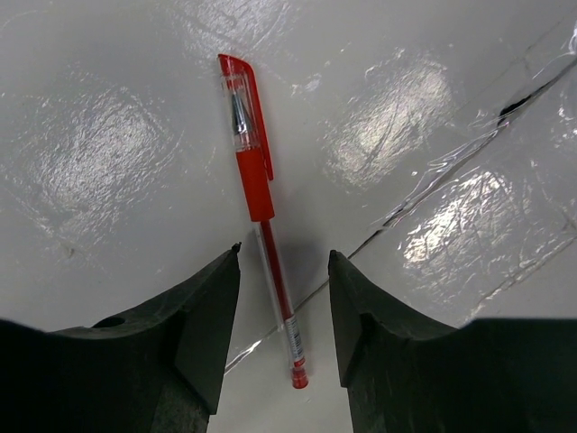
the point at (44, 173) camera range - 14 cm
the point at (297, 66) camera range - 14 cm
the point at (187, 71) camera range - 14 cm
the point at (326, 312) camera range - 16 cm
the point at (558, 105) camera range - 15 cm
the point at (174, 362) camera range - 7 cm
